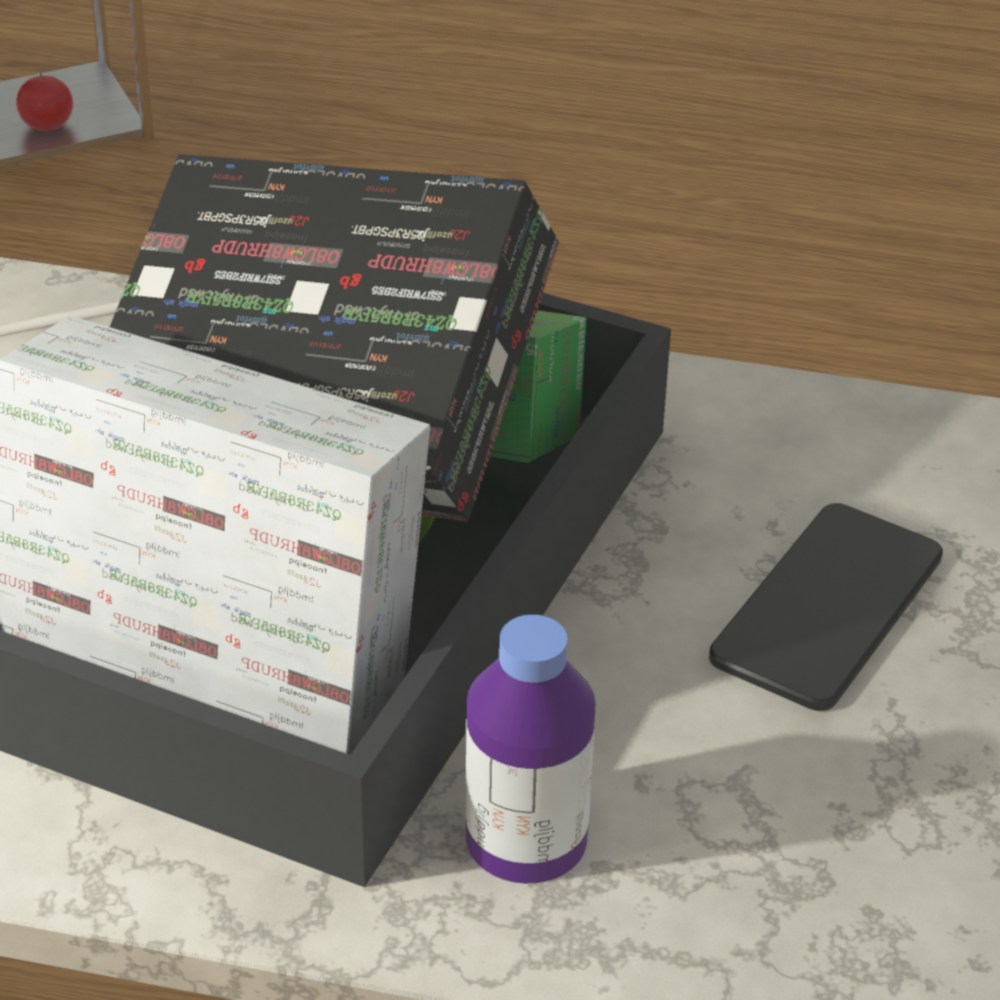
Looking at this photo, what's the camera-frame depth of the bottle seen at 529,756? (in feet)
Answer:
3
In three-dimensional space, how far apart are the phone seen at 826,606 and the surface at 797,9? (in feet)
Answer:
7
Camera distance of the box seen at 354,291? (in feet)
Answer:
4
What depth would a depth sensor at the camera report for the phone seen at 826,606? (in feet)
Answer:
4
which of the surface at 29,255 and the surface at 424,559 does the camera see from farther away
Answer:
surface at 29,255
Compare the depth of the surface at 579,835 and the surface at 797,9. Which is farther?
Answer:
surface at 797,9
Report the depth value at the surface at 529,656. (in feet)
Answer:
3
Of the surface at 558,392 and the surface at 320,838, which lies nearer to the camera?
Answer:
surface at 320,838
